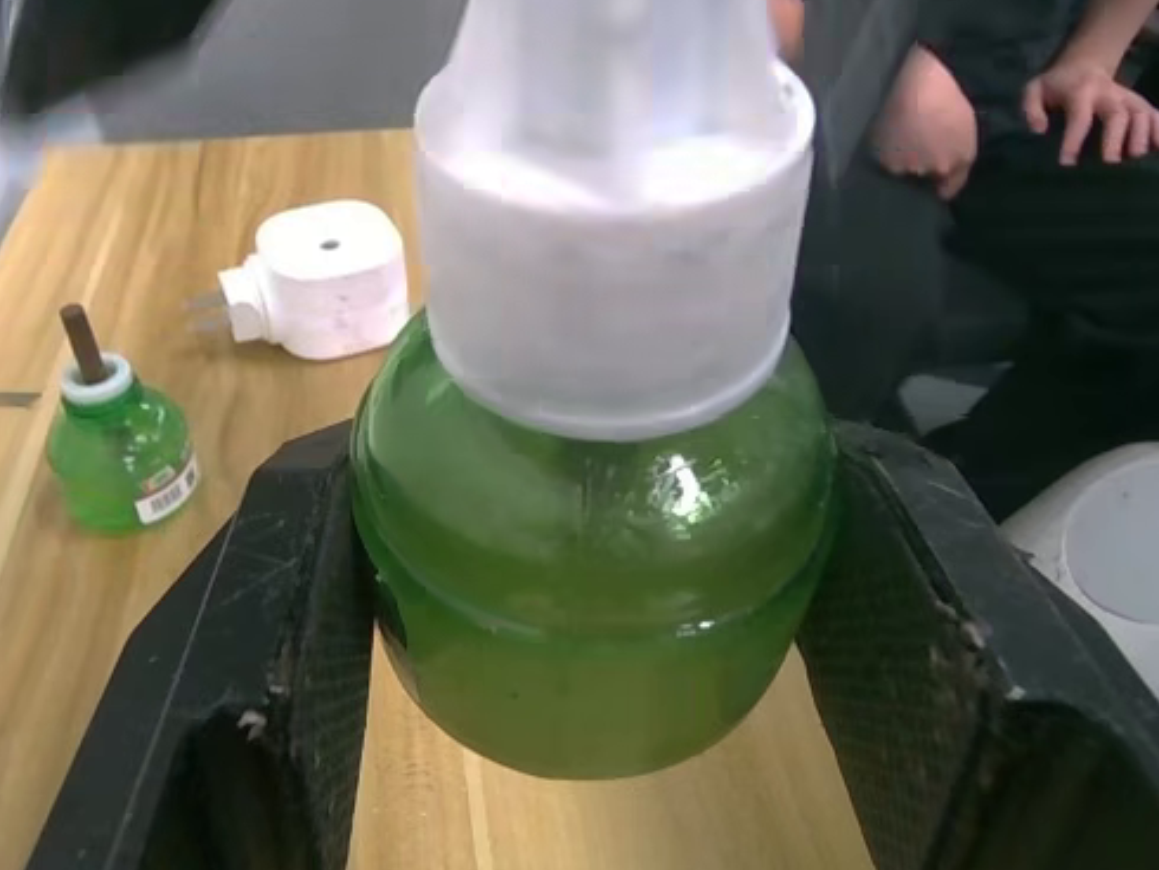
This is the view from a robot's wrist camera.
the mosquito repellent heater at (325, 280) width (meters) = 0.071
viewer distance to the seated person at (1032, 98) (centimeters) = 92.8
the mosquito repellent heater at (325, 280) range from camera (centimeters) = 36.0
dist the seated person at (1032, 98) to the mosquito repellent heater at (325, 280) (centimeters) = 85.7
